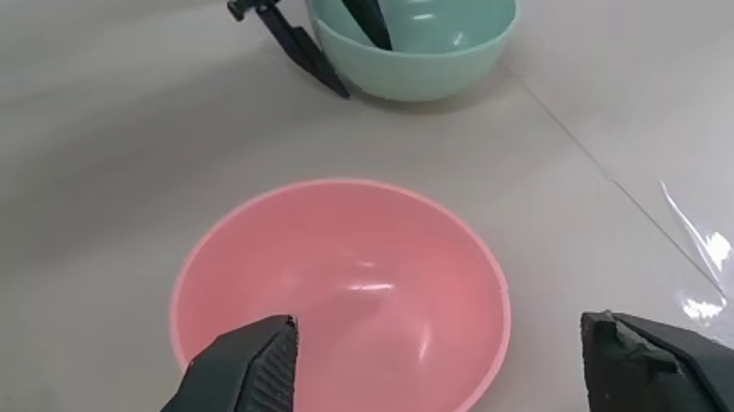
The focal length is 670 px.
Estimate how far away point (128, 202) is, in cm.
36.2
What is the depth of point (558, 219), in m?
0.38
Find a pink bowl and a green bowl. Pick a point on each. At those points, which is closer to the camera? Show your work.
Pink bowl: pixel (394, 291), depth ≈ 33.0 cm
Green bowl: pixel (446, 5), depth ≈ 45.8 cm
Comparison: 33.0 < 45.8
Closer to the camera: pink bowl
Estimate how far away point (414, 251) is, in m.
0.32
